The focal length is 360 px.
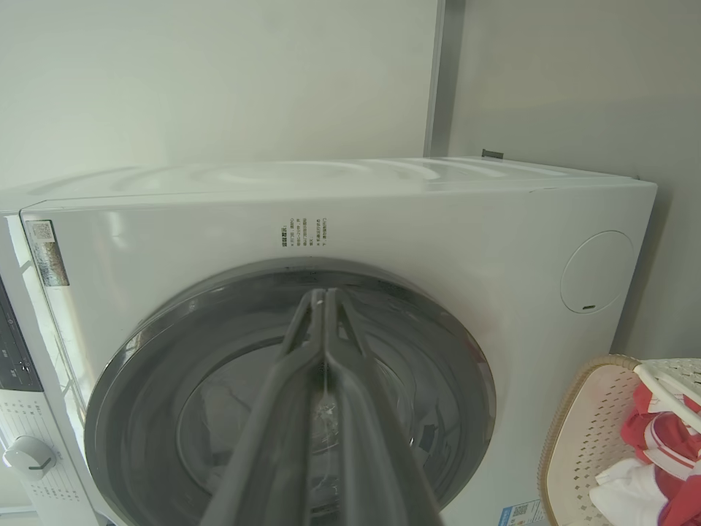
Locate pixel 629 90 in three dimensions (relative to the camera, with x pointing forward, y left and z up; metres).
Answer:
(0.513, -0.387, 0.239)

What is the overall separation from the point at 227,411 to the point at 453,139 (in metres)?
0.909

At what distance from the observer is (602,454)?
452 millimetres

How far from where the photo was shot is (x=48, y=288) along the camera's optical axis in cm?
35.3

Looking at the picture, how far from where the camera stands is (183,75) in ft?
2.762

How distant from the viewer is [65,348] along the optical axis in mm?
378

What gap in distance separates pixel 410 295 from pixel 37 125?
96.5 cm

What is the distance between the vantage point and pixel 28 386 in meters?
0.402

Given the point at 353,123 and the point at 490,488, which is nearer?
the point at 490,488

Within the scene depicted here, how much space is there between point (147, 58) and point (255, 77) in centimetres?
23.9

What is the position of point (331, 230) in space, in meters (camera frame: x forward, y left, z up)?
(0.384, 0.020, 0.034)

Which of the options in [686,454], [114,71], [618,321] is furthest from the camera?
[114,71]

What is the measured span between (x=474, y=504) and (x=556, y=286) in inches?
15.00

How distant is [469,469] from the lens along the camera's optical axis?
1.539ft

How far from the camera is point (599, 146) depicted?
56.4 cm

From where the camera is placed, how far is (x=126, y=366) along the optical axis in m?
0.352

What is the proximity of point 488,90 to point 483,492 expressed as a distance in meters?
0.831

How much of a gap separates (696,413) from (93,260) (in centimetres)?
57.4

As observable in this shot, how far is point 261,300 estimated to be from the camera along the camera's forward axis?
36.6 centimetres

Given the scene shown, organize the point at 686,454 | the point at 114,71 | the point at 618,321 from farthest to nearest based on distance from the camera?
the point at 114,71 > the point at 618,321 > the point at 686,454

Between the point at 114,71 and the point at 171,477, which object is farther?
the point at 114,71

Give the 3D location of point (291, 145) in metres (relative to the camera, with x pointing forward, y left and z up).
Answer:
(0.932, 0.150, 0.297)
